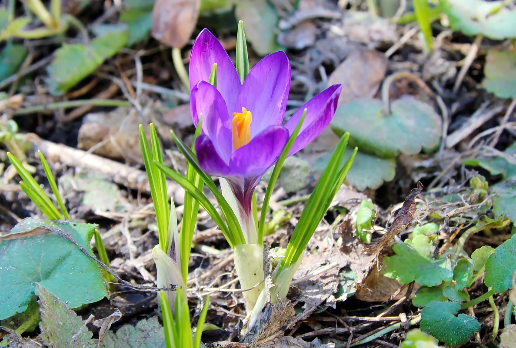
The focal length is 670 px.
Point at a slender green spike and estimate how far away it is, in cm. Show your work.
Location: (276, 176)
Endpoints: (258, 242), (305, 108)
Span in pixels = sqrt((305 - 258)**2 + (242 - 108)**2) = 142 px
True span ~ 4.5 cm
Depth = focal length * true span / span in pixels = 670 * 4.5 / 142 = 21.2 cm
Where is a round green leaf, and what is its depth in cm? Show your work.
Location: (388, 127)
Endpoints: (331, 122), (439, 129)
Span in pixels = sqrt((439 - 331)**2 + (129 - 122)**2) = 108 px
True span ~ 5.2 cm
Depth = focal length * true span / span in pixels = 670 * 5.2 / 108 = 32.3 cm
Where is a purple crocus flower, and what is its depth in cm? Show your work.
Location: (248, 115)
Endpoints: (203, 30), (273, 163)
Span in pixels = sqrt((273 - 203)**2 + (163 - 30)**2) = 150 px
True span ~ 4.8 cm
Depth = focal length * true span / span in pixels = 670 * 4.8 / 150 = 21.4 cm
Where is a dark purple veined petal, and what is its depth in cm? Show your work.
Location: (265, 91)
Endpoints: (251, 137), (278, 52)
Span in pixels = sqrt((278 - 251)**2 + (137 - 52)**2) = 89 px
True span ~ 2.9 cm
Depth = focal length * true span / span in pixels = 670 * 2.9 / 89 = 21.8 cm
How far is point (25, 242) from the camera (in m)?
0.243
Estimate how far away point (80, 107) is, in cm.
39.8
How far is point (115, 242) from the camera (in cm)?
29.0
